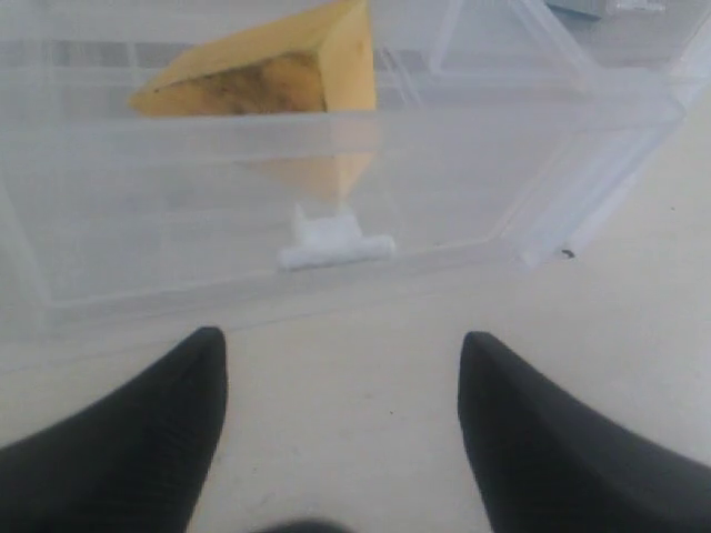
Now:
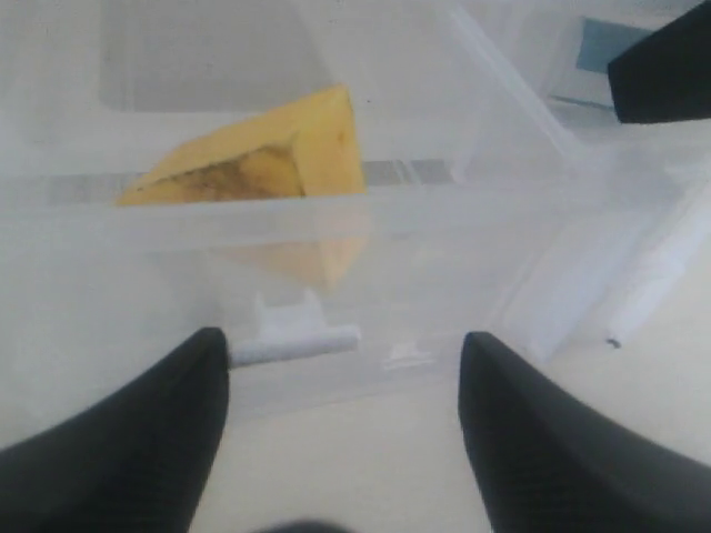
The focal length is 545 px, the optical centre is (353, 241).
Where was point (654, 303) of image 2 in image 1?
[607, 215]
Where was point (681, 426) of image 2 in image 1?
[624, 325]
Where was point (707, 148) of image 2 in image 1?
[662, 53]
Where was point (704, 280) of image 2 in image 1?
[657, 203]
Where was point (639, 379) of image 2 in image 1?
[589, 284]
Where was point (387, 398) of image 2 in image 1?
[356, 292]
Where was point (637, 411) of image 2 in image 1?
[585, 311]
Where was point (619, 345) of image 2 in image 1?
[573, 256]
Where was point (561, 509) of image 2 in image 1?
on the gripper
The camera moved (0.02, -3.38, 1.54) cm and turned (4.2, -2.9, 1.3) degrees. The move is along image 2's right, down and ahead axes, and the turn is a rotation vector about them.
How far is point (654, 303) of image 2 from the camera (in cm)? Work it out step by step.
Same point in image 1: (607, 215)
Lens distortion: small
With the camera's turn undone = (607, 215) rotated by (-4.2, 2.9, -1.3) degrees = (641, 249)
Shift in y = 249 - 303 = -54 px
Pixels from centre = 249 - 241 = 8 px
Depth = (focal length * move down - pixels from centre * move ahead) / shift = (545 * (-3.38) - 8 * 1.54) / (-54) = (-1842.1 - 12.32) / (-54) = -1854.42 / (-54) = 34.3 cm
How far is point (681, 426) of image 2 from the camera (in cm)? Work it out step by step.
Same point in image 1: (624, 325)
Lens distortion: small
With the camera's turn undone = (624, 325) rotated by (-4.2, 2.9, -1.3) degrees = (666, 363)
Shift in y = 363 - 426 = -63 px
Pixels from centre = 363 - 241 = 122 px
Depth = (focal length * move down - pixels from centre * move ahead) / shift = (545 * (-3.38) - 122 * 1.54) / (-63) = (-1842.1 - 187.88) / (-63) = -2029.98 / (-63) = 32.2 cm
